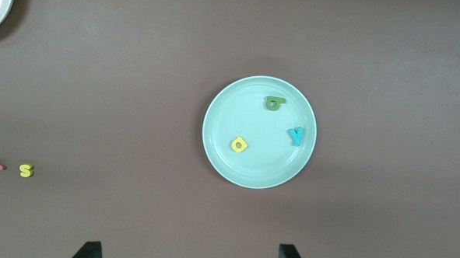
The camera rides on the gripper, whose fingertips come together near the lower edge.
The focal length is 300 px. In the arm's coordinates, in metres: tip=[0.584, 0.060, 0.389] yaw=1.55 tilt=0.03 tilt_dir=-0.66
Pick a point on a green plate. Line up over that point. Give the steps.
Green plate: pixel (261, 167)
Spot straight below the gripper: (208, 145)
Error right in the picture: about 0.097 m
Error up in the picture: about -0.044 m
Picture right, in the arm's axes = (cos(yaw), sin(yaw)) = (cos(1.55), sin(1.55)) = (0.021, 1.000)
Picture up, in the arm's axes = (-sin(yaw), cos(yaw)) = (-1.000, 0.021)
Move = error right * picture right + error up * picture up = 0.097 * (0.021, 1.000) + (-0.044) * (-1.000, 0.021) = (0.046, 0.096) m
Goal = tip + move = (0.584, 0.060) + (0.046, 0.096) = (0.630, 0.156) m
Length of the move = sqrt(0.046^2 + 0.096^2) = 0.106 m
Lined up before moving (within 0.02 m)? 0.106 >= 0.02, so no
